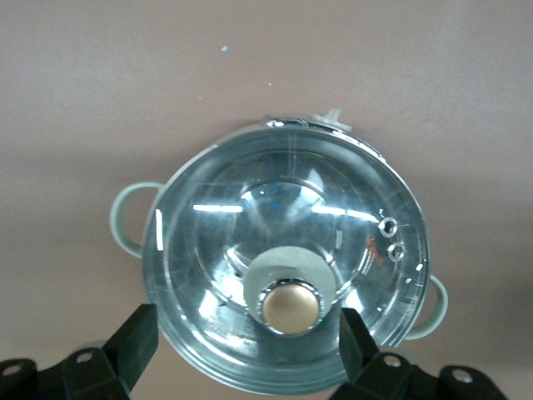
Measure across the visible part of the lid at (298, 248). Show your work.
Actual span ≈ 23.5 cm
Opposite edges: (168, 339), (400, 178)
Span in the image = √((400 − 168)² + (339 − 178)²) = 282 px
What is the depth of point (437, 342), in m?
0.432
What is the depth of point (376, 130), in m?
0.373
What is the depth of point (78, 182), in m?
0.391
